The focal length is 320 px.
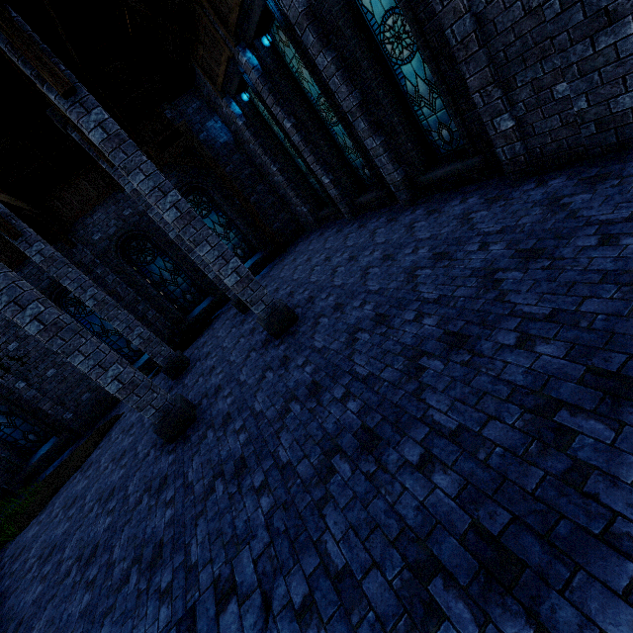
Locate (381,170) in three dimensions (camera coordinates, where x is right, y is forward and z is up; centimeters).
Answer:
(163, 797, 367)

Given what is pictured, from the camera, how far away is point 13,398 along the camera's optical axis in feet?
38.3

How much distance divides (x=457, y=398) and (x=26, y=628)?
735 centimetres

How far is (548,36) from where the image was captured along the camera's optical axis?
3977 mm

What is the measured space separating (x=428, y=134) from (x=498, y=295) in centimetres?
480

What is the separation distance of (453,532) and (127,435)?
9449 mm

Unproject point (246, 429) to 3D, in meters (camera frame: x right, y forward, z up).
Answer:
(-1.12, 5.11, -1.83)

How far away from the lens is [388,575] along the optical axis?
2.33m

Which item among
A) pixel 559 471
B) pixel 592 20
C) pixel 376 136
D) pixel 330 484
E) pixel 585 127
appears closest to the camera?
pixel 559 471

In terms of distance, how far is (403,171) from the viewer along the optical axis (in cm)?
776

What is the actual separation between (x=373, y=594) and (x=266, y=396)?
3524 mm

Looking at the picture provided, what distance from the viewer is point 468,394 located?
3018 millimetres

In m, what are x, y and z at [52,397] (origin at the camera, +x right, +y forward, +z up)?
(-10.12, 12.16, -3.10)

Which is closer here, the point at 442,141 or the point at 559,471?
the point at 559,471

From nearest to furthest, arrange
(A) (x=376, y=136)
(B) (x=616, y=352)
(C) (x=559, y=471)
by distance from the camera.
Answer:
1. (C) (x=559, y=471)
2. (B) (x=616, y=352)
3. (A) (x=376, y=136)

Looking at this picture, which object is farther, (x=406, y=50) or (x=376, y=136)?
(x=376, y=136)

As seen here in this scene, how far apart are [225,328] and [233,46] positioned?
8.14m

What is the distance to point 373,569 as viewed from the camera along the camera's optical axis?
242cm

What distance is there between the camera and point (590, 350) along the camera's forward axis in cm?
259

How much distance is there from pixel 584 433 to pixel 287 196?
1332 centimetres

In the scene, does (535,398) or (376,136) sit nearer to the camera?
(535,398)

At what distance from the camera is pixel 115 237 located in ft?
39.2

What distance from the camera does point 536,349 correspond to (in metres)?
2.91
